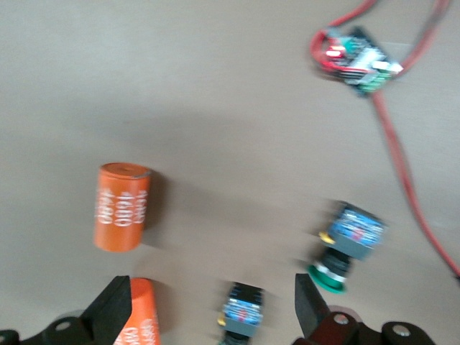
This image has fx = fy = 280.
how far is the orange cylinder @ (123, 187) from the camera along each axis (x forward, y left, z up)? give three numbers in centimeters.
(25.6, 10.0, -1.1)
